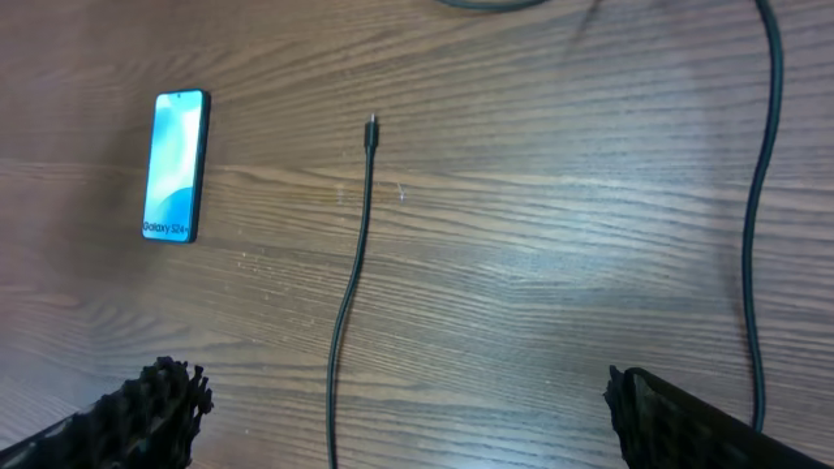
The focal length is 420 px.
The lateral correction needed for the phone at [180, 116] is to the left.
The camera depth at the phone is 43.4 cm.
